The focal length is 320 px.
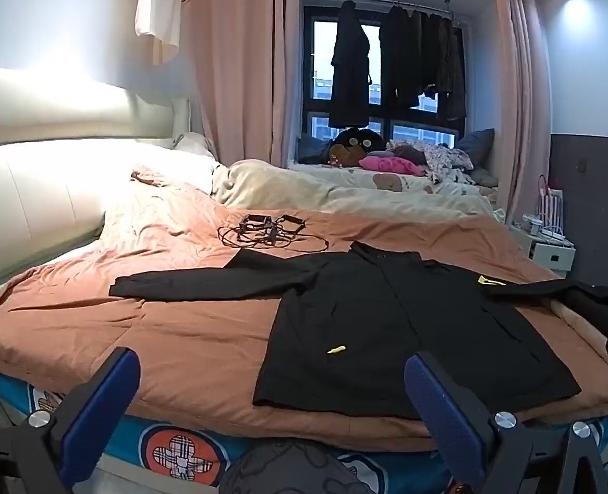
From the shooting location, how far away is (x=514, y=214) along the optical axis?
178.9 cm

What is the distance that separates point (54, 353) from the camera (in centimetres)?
37.3

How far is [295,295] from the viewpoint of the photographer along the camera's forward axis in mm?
662

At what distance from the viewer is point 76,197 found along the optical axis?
35.80 inches

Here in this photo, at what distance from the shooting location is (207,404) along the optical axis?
35.2 centimetres

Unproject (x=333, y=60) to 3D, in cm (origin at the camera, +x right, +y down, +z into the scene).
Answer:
(24.1, -132.2, 199.2)

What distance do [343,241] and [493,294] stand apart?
0.58m

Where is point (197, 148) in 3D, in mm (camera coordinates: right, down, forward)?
(-582, -557, 1664)

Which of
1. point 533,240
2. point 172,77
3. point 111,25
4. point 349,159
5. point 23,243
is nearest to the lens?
point 23,243

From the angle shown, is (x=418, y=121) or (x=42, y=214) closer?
(x=42, y=214)

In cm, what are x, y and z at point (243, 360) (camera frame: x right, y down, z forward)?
(-8.7, 16.8, 44.4)

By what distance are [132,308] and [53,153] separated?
71.7 centimetres

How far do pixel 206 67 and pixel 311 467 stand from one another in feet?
6.93

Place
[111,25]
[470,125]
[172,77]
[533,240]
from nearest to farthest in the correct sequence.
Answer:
[111,25] → [533,240] → [172,77] → [470,125]

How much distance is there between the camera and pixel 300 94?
268.9 centimetres

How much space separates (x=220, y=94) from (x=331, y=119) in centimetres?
84.1

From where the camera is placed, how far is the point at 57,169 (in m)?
0.81

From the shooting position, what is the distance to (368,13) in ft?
7.60

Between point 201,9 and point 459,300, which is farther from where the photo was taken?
point 201,9

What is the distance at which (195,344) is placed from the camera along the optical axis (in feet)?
1.54

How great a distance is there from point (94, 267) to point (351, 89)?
2032 millimetres

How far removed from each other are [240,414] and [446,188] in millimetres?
2022

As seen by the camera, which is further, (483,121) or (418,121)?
(418,121)
